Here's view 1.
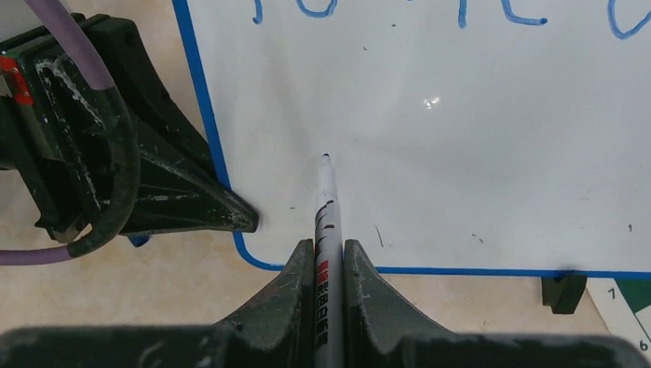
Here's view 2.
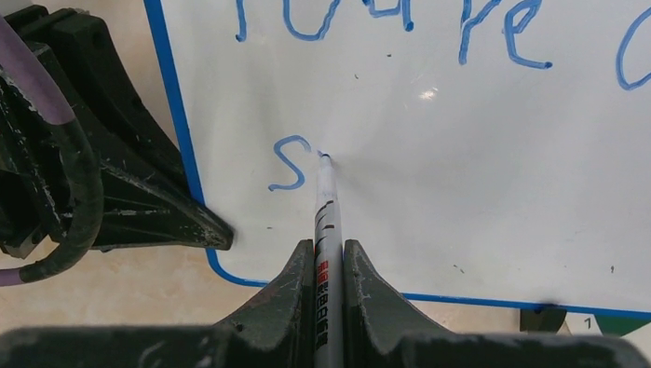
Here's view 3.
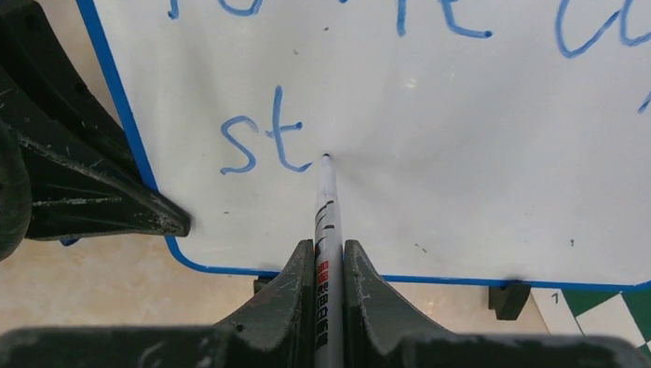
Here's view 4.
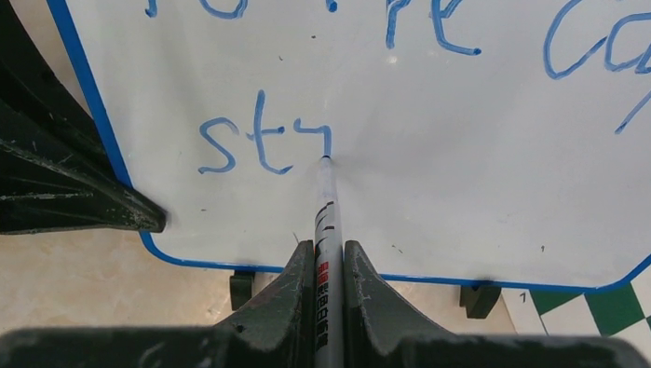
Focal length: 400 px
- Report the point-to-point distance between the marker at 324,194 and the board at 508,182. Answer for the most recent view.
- 3.6 inches
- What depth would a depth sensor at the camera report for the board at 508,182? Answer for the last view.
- 7.5 inches
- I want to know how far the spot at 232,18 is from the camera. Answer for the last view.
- 5.5 inches
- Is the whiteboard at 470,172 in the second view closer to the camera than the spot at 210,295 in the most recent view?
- Yes
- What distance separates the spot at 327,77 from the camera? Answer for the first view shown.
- 7.1 inches
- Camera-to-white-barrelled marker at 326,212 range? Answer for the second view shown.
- 6.0 inches
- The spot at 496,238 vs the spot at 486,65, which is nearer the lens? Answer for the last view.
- The spot at 486,65
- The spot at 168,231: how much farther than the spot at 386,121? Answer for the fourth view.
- 2.2 inches
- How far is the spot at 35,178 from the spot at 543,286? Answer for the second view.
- 10.4 inches
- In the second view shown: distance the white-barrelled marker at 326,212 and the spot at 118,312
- 7.7 inches
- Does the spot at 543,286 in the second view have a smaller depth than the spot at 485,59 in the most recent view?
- No
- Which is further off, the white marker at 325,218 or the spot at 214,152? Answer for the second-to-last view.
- The spot at 214,152
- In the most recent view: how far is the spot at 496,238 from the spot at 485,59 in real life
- 4.4 inches
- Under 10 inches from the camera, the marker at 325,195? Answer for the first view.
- Yes
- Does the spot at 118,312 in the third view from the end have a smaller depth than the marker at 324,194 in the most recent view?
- No
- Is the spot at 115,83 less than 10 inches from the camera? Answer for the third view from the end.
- Yes
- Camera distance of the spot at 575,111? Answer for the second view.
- 6.2 inches
